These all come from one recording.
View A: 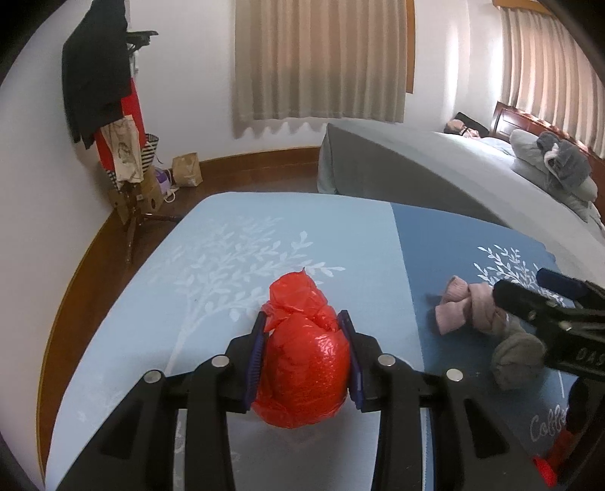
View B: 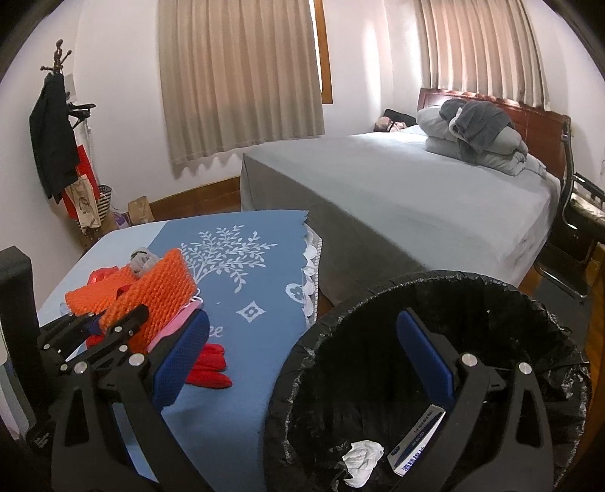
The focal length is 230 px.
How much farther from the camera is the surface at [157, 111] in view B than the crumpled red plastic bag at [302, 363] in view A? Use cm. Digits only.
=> 136.7
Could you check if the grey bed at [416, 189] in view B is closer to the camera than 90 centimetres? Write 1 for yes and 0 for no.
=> 1
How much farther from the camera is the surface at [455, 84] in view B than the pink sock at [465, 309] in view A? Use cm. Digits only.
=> 138.1
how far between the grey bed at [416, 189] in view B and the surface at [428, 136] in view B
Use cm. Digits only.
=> 104.8
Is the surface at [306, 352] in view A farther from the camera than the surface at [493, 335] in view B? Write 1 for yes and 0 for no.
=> 0
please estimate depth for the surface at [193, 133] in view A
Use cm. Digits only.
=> 147.8
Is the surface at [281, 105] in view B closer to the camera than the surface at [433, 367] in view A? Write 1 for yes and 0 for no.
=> 0
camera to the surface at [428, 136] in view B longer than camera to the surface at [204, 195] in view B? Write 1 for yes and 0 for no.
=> 0
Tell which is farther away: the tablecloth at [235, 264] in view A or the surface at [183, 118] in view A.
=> surface at [183, 118] in view A
